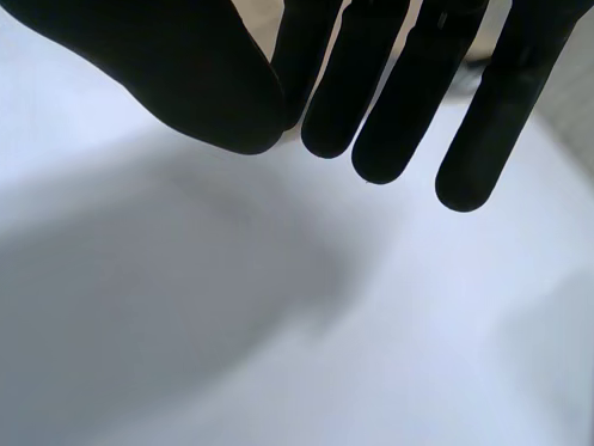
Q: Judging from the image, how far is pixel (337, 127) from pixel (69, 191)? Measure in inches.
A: 3.3 in
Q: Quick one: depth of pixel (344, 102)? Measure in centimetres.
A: 13.2 cm
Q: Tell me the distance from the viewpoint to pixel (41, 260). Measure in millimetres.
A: 133 mm
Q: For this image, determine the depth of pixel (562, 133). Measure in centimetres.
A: 54.3 cm
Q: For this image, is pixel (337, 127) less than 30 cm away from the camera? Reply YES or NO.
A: YES
